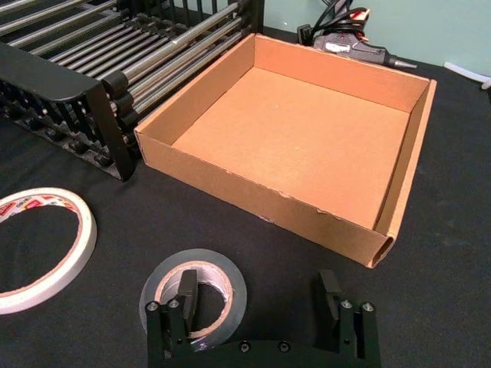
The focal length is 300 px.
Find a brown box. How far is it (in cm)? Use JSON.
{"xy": [304, 136], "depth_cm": 28.9}
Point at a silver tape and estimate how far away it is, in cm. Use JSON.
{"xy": [217, 272], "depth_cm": 18.6}
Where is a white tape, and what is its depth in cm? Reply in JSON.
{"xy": [16, 300], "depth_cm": 18.0}
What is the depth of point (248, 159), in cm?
26.9
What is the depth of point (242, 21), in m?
0.324
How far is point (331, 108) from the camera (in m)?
0.318
